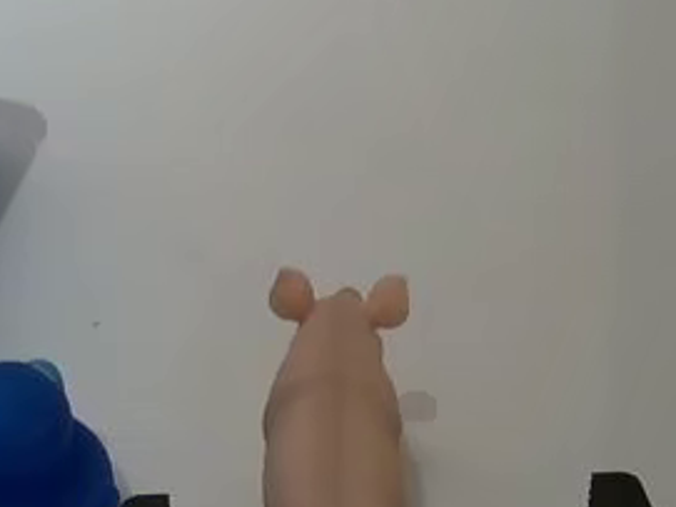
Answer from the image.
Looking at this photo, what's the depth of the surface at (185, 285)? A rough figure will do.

Around 28 centimeters

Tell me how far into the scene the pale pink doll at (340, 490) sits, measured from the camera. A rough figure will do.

Around 19 centimeters

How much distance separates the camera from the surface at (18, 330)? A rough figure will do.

Around 26 centimeters

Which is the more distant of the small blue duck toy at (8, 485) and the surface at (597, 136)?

The surface at (597, 136)

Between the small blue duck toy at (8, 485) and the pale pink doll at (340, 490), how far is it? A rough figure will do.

Around 7 centimeters

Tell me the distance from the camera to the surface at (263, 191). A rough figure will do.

Around 30 centimeters

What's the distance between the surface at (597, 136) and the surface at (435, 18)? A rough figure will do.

Around 8 centimeters

